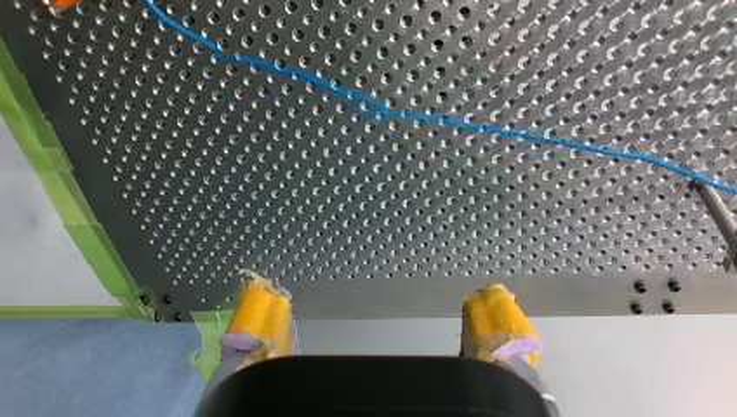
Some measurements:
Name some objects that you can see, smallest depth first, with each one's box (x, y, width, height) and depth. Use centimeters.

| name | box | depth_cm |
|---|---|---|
| green tape | [0, 38, 155, 283] | 46.1 |
| green tape | [189, 311, 44, 70] | 62.4 |

